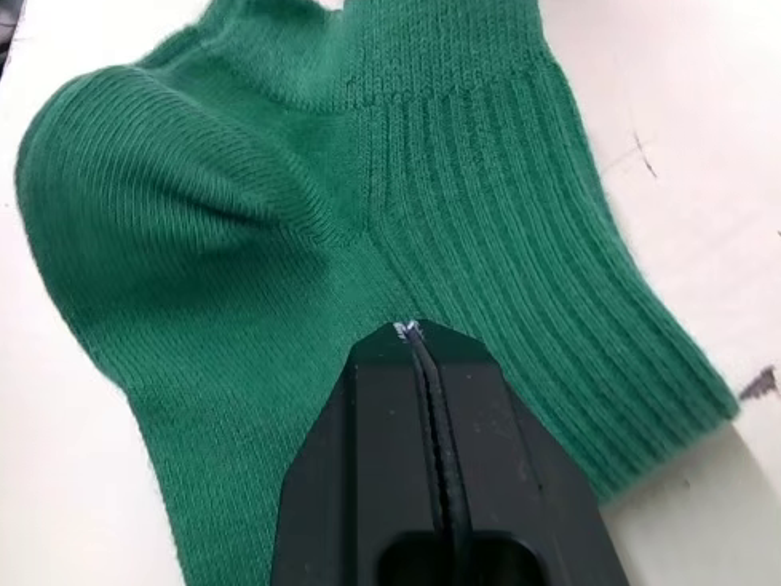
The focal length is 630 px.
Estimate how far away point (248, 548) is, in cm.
8.6
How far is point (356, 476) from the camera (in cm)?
6.1
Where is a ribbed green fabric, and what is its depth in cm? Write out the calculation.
Pixel: (305, 176)
Edges: (108, 374), (590, 153)
Size in the image = sqrt((590 - 108)^2 + (374 - 153)^2) = 530 px
Actual size ≈ 9.3 cm
Distance from the camera = focal length * actual size / size in the image = 630 * 9.3 / 530 = 11.1 cm
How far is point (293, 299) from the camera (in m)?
0.110
